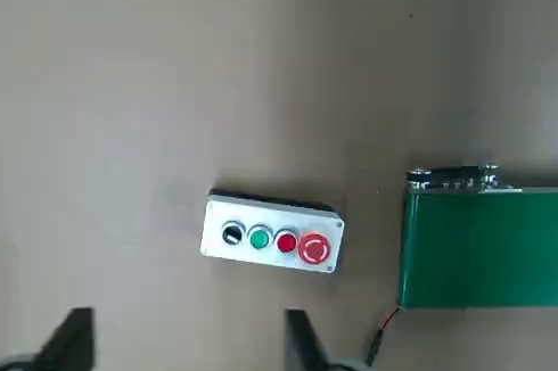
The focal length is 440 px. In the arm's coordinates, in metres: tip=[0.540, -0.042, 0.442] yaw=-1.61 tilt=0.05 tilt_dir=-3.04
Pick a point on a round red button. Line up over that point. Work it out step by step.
Round red button: at (316, 248)
Where the gripper would land: (211, 160)
Error right in the image ≈ 0.125 m
Error up in the image ≈ -0.095 m
Image right, in the arm's axes = (cos(yaw), sin(yaw)) = (cos(-1.61), sin(-1.61)) = (-0.039, -0.999)
Image up, in the arm's axes = (-sin(yaw), cos(yaw)) = (0.999, -0.039)
Move = error right × image right + error up × image up = 0.125 × (-0.039, -0.999) + (-0.095) × (0.999, -0.039) = (-0.100, -0.121) m
Target = tip + move = (0.540, -0.042) + (-0.100, -0.121) = (0.440, -0.163) m
Distance to move = √((-0.100)² + (-0.121)²) = 0.157 m
Lined up already (within 0.02 m)? 0.157 ≥ 0.02, so no
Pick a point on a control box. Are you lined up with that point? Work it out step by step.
Control box: at (252, 229)
Where the gripper would land: (211, 160)
Error right in the image ≈ 0.050 m
Error up in the image ≈ -0.075 m
Image right, in the arm's axes = (cos(yaw), sin(yaw)) = (cos(-1.61), sin(-1.61)) = (-0.039, -0.999)
Image up, in the arm's axes = (-sin(yaw), cos(yaw)) = (0.999, -0.039)
Move = error right × image right + error up × image up = 0.050 × (-0.039, -0.999) + (-0.075) × (0.999, -0.039) = (-0.077, -0.047) m
Target = tip + move = (0.540, -0.042) + (-0.077, -0.047) = (0.463, -0.089) m
Distance to move = √((-0.077)² + (-0.047)²) = 0.090 m
Lined up (within 0.02 m)? 0.090 ≥ 0.02, so no
